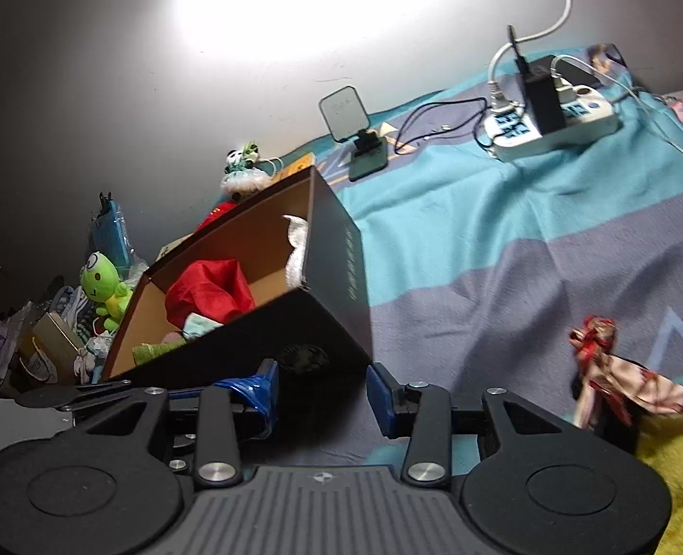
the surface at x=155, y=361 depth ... 0.299 meters
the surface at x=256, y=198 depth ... 0.435 meters
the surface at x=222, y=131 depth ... 0.682 meters
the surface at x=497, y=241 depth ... 0.319 meters
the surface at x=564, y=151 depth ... 0.327 meters
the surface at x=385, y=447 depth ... 0.230 meters
